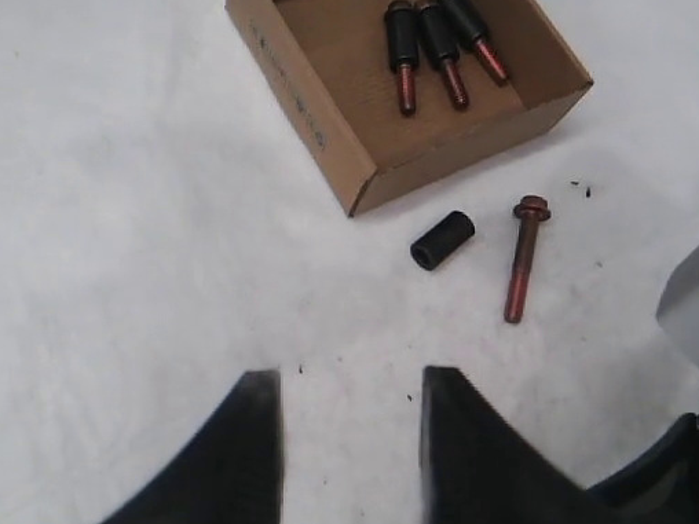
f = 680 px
how far away is the white cloth seen at (112, 204) from the camera in this shot

The white cloth seen at (112, 204) sits about 0.336 m away.

Pixel (10, 436) or pixel (269, 407): which one is nearer the camera?

Pixel (269, 407) is the nearer one.

Give me the depth of pixel (504, 370).

I'd estimate 0.350 m.

how far between pixel (10, 436) and the white cloth seen at (112, 204)

It's about 0.114 m.

What depth does the camera see pixel (482, 32) at?

It's 0.406 m away.

Pixel (200, 96) — depth?

0.368 m.

